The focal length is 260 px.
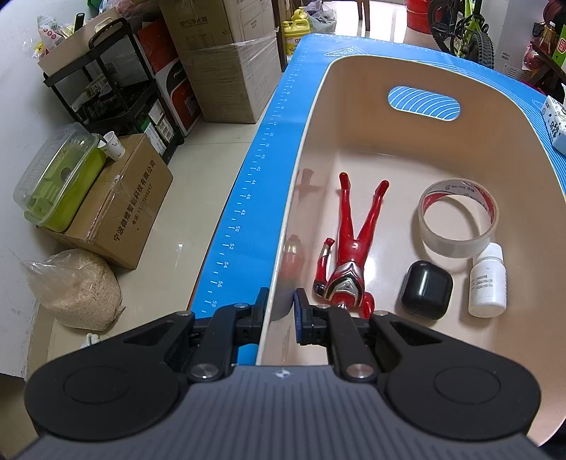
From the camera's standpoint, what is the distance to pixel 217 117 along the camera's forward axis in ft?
3.33

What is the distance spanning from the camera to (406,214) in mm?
247

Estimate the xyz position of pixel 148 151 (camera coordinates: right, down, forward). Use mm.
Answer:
(-443, -263, 757)

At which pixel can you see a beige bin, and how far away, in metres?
(353, 105), 0.243 metres

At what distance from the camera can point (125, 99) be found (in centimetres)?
71.5

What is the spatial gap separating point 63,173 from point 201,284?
0.72 metres

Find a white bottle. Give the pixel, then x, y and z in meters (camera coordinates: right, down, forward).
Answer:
(487, 283), at (0.174, 0.043, 0.172)

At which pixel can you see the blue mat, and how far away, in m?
[247,184], 0.288 m

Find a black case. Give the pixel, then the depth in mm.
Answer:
(426, 289), 186 mm

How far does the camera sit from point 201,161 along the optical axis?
0.94 metres

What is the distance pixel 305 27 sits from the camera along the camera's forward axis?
1070 millimetres

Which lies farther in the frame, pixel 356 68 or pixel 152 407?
pixel 356 68

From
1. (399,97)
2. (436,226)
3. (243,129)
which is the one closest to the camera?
(436,226)

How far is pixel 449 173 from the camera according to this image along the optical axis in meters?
0.26

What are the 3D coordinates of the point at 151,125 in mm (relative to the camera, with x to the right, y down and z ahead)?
(-482, -390, 822)

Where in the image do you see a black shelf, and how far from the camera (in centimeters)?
(105, 92), 66.6 centimeters

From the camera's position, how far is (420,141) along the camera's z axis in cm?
25.5

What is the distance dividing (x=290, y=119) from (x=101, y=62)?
63.5 centimetres

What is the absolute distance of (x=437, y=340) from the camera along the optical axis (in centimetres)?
6.5

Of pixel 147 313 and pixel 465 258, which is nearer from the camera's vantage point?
pixel 465 258

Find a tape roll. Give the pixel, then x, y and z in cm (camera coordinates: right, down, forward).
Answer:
[456, 220], at (17.9, -1.2, 23.2)

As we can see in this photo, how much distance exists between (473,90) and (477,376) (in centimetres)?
26.4

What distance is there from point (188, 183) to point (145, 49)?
0.53 m
